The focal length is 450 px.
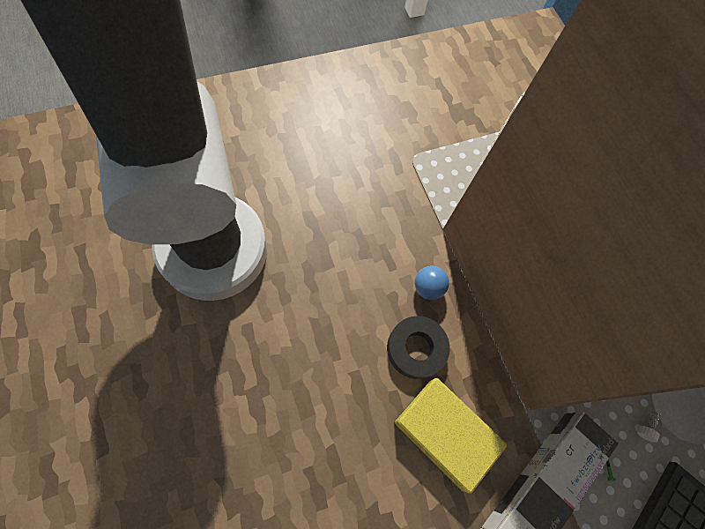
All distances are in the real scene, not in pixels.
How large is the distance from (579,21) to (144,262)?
486mm

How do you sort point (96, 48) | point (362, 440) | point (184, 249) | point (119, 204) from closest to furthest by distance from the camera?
1. point (96, 48)
2. point (119, 204)
3. point (184, 249)
4. point (362, 440)

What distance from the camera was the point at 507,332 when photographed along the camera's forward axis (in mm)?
494

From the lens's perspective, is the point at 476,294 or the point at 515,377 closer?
the point at 515,377

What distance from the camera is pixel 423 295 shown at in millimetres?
522

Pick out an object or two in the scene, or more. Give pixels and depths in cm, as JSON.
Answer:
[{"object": "sponge", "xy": [450, 435], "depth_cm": 45.9}, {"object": "ball", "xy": [432, 282], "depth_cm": 51.0}, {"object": "bolt", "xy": [650, 428], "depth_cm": 49.4}]

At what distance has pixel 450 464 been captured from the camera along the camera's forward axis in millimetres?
449

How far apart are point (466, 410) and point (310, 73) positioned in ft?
1.638

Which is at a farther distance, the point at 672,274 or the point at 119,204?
the point at 119,204

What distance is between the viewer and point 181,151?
0.314 metres

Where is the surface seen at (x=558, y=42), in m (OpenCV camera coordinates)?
(0.138, -0.148, 0.302)

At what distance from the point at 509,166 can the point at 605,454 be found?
30.7cm

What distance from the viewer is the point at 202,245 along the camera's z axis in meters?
0.443

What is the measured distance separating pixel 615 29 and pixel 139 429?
52.6 centimetres

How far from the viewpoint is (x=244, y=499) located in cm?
45.3

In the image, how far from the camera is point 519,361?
48.6 centimetres

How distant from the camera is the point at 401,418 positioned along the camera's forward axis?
0.463 m

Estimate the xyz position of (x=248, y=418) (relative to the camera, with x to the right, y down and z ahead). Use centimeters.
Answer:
(-11.0, 16.4, 48.1)
